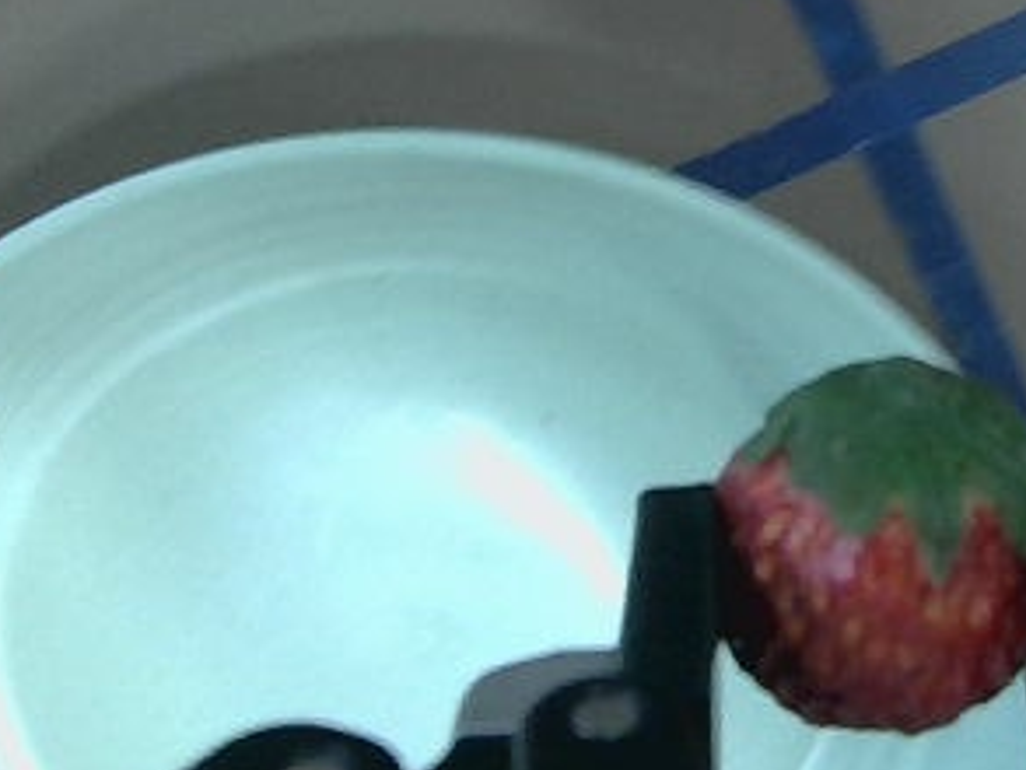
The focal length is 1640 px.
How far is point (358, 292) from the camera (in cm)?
24.1
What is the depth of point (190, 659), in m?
0.260
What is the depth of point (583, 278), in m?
0.242
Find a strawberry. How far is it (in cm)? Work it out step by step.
Pixel: (887, 495)
Edges: (882, 362), (882, 726)
Size in the image = 726 − 362 = 364 px
Actual size ≈ 3.2 cm
Distance from the camera = focal length × actual size / size in the image = 1640 × 3.2 / 364 = 14.4 cm
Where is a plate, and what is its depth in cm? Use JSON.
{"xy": [288, 428], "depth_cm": 24.9}
